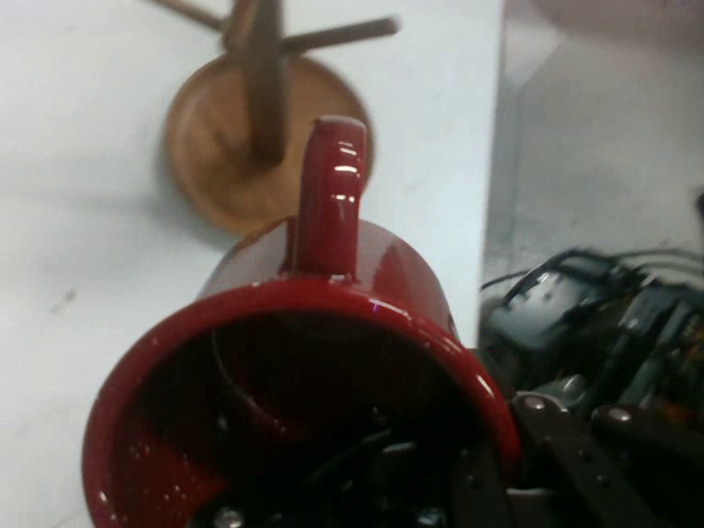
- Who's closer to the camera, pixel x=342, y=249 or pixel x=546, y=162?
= pixel x=342, y=249
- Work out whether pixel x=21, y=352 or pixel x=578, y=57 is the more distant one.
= pixel x=578, y=57
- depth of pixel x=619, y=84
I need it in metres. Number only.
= 1.26
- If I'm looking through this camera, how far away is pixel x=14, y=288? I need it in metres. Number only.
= 0.44
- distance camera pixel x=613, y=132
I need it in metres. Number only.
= 1.23
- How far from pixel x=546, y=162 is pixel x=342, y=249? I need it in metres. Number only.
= 1.16
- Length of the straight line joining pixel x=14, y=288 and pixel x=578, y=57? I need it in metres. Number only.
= 1.12
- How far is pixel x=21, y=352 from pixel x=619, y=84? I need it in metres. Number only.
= 1.16
